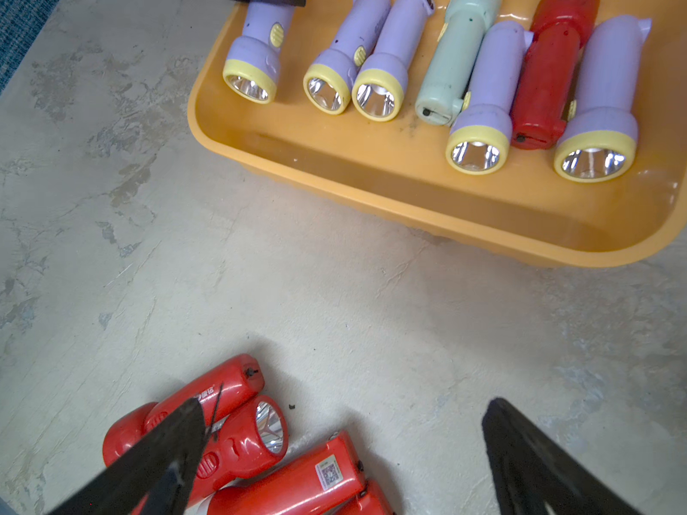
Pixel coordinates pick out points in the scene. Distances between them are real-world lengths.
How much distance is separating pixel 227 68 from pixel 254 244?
0.15 meters

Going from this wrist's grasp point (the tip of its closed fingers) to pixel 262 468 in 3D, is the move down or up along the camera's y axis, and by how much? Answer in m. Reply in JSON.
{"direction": "down", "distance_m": 0.090}

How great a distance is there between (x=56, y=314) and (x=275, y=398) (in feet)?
0.90

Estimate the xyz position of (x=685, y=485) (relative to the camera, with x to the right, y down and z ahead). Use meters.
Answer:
(0.216, 0.134, 0.182)

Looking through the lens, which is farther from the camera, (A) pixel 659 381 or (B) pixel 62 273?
(B) pixel 62 273

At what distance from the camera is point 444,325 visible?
0.766 feet

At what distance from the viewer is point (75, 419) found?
0.940 feet

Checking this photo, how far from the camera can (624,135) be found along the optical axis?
191mm

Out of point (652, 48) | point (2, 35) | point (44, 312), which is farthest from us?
point (2, 35)

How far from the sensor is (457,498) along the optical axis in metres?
0.21

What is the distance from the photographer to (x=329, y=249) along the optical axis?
270mm

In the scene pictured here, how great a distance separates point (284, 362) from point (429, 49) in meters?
0.32

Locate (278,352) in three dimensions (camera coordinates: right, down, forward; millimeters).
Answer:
(-57, 78, 257)

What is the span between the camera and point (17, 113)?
1.392ft

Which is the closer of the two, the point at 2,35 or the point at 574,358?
the point at 574,358

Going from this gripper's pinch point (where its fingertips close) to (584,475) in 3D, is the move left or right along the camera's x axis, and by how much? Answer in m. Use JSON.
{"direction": "right", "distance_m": 0.053}

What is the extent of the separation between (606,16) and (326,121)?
0.26m

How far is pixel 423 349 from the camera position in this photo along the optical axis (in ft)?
0.76

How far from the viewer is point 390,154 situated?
10.81 inches

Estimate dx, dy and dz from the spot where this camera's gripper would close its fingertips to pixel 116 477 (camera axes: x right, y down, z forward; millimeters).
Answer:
(-51, -4, -31)

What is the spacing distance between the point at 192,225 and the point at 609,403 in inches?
15.13

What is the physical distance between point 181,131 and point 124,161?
8.2cm

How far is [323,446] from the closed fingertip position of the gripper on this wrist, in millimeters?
136

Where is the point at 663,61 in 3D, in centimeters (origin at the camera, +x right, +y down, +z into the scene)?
(23.5, -13.4, 20.9)

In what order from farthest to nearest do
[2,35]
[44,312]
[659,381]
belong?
[2,35] → [44,312] → [659,381]

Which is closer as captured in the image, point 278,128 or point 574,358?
point 574,358

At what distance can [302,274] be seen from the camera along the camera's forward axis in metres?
0.27
